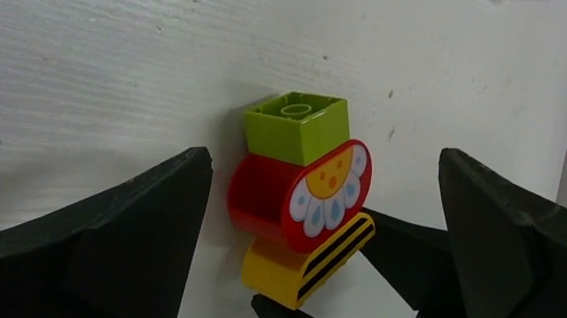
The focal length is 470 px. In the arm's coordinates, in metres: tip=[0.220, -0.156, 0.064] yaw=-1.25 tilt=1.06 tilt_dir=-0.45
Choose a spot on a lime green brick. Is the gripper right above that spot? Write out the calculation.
Lime green brick: at (294, 128)
Spot straight below the gripper: (208, 125)
Error right in the picture ≈ 0.013 m
Error up in the picture ≈ 0.002 m
Picture right, in the arm's axes = (cos(yaw), sin(yaw)) = (cos(-1.25), sin(-1.25)) = (0.315, -0.949)
Picture up, in the arm's axes = (-sin(yaw), cos(yaw)) = (0.949, 0.315)
Move = error right × picture right + error up × picture up = 0.013 × (0.315, -0.949) + 0.002 × (0.949, 0.315) = (0.006, -0.012) m
New position = tip + move = (0.220, -0.156) + (0.006, -0.012) = (0.226, -0.168) m
Distance to move = √(0.006² + (-0.012)²) = 0.013 m
Lined up (within 0.02 m)? 0.013 < 0.02, so yes
